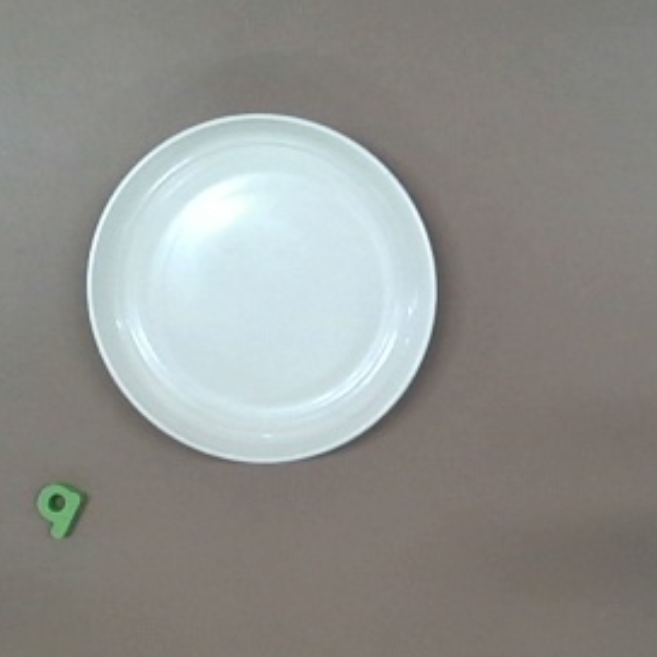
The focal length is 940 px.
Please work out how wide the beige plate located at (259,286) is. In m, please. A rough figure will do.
0.20 metres

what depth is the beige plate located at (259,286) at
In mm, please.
552 millimetres

